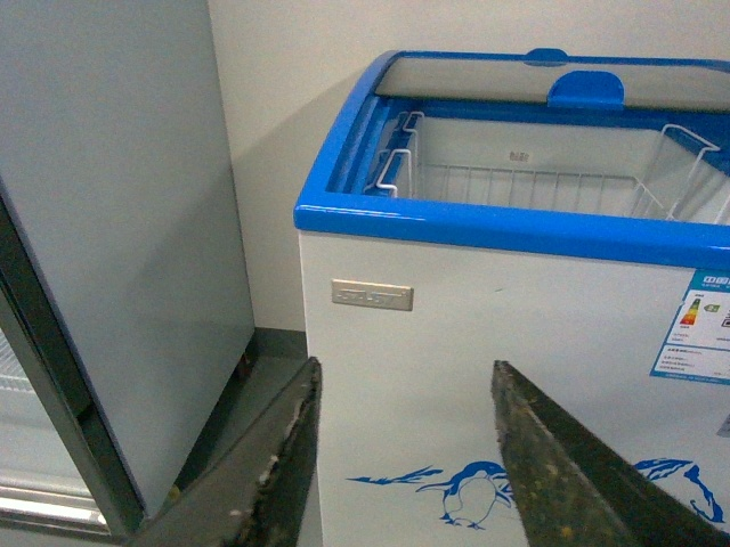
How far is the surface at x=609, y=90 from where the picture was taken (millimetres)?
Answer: 489mm
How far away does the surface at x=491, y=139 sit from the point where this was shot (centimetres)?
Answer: 80.6cm
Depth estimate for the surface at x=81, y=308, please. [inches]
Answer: 23.0in
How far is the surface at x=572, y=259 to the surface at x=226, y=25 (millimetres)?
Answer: 786mm
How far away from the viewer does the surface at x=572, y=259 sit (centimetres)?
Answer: 33.8cm
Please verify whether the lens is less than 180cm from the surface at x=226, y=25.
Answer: yes
